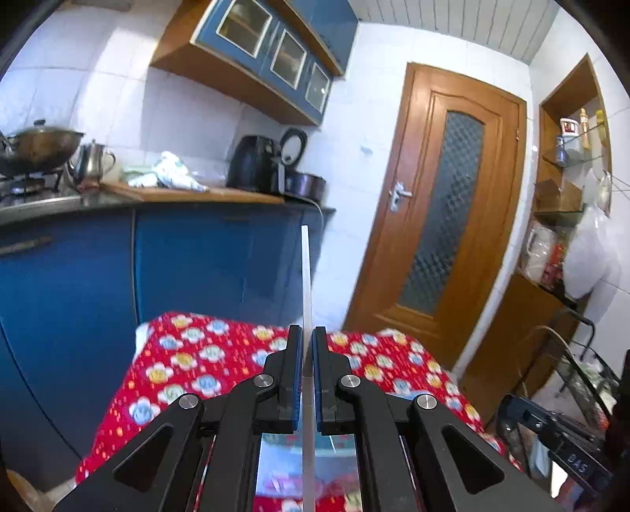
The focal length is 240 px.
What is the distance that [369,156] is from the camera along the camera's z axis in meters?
1.361

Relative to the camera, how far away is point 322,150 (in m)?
1.466

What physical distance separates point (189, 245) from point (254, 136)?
69.3cm

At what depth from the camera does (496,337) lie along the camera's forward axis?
3.443 ft

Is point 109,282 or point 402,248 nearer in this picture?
point 109,282

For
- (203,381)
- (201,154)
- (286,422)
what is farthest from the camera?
(201,154)

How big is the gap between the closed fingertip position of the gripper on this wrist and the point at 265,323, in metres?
1.147

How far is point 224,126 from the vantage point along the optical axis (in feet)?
3.579

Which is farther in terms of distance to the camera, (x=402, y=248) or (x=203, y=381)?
(x=402, y=248)

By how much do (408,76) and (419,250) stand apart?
115.0 centimetres

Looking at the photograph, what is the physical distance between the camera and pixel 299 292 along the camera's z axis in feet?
4.951

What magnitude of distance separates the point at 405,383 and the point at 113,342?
0.668 m

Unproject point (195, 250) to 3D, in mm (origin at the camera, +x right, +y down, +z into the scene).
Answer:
(-324, -55, 633)

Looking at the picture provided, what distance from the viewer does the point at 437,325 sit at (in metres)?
1.383

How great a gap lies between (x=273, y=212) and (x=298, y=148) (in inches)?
29.75

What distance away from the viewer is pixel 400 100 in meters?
1.186

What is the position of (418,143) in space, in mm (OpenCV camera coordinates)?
(644, -749, 1198)

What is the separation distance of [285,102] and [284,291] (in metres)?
1.025

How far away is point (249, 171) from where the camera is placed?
1041 mm

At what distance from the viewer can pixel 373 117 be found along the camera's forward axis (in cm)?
128.6

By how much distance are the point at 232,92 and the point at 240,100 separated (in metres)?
0.126

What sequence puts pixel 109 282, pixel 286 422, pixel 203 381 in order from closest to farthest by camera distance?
pixel 286 422
pixel 203 381
pixel 109 282

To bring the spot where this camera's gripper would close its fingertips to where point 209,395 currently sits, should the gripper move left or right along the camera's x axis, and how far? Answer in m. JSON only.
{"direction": "left", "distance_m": 0.135}

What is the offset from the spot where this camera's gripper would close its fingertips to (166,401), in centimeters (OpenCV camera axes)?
(-18.1, 13.2, 10.5)

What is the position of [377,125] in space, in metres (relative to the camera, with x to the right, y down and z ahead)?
(0.427, -0.904, 1.290)

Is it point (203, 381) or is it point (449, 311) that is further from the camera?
point (449, 311)

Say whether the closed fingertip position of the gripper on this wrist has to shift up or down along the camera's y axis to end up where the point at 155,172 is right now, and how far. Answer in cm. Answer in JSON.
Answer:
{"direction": "up", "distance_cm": 30.2}
